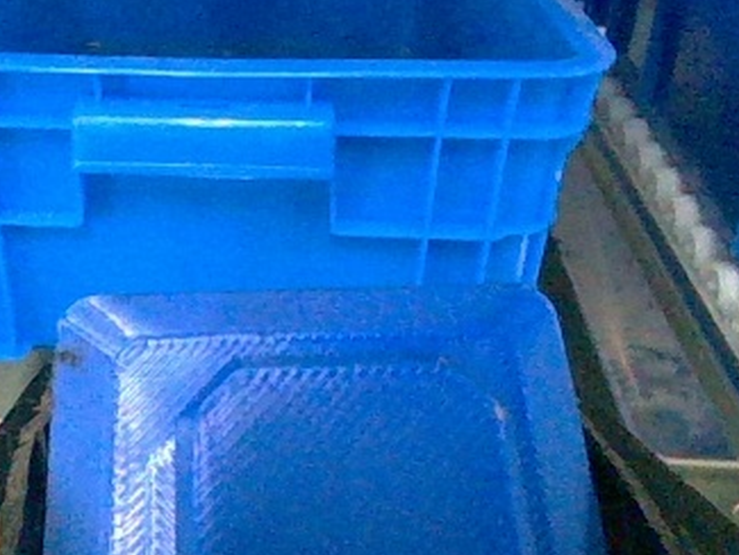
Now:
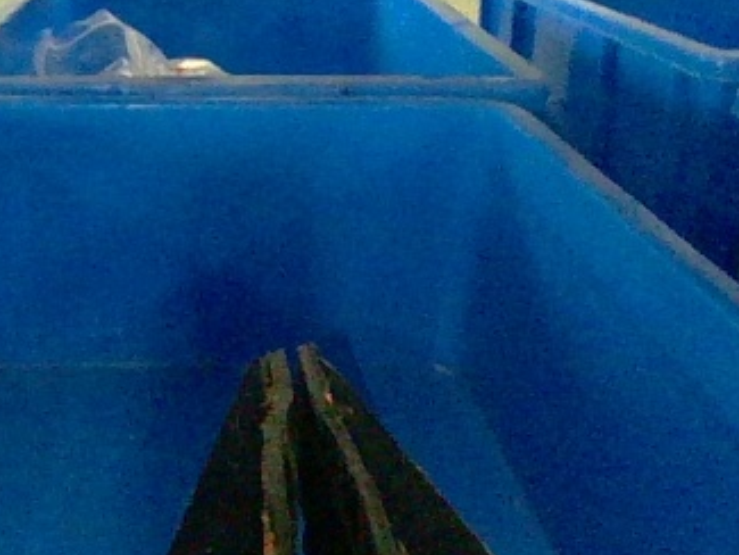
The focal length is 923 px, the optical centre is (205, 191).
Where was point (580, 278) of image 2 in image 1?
out of view
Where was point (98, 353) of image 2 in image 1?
[175, 37]
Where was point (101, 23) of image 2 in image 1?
out of view
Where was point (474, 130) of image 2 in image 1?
out of view
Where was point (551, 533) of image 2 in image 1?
hidden
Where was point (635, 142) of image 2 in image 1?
out of view
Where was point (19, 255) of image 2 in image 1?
out of view
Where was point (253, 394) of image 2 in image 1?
on the gripper
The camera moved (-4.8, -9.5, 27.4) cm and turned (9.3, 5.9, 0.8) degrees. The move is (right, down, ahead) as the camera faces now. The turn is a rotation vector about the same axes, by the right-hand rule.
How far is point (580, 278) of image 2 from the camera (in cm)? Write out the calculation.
Same point in image 1: out of view, so can't triangulate
Depth by eye: about 36.1 cm
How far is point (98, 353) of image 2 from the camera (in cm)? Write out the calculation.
Same point in image 1: (175, 37)
Lens distortion: small
Without the rotation = (175, 37) rotated by (-9.3, -5.9, -0.8) degrees = (79, 189)
Shift in y = 189 - 353 = -164 px
Pixels from centre = 189 - 191 = -2 px
Depth = (focal length * move down - pixels from centre * move ahead) / shift = (923 * (-9.5) - (-2) * 27.4) / (-164) = (-8768.5 - (-54.8)) / (-164) = -8713.7 / (-164) = 53.1 cm
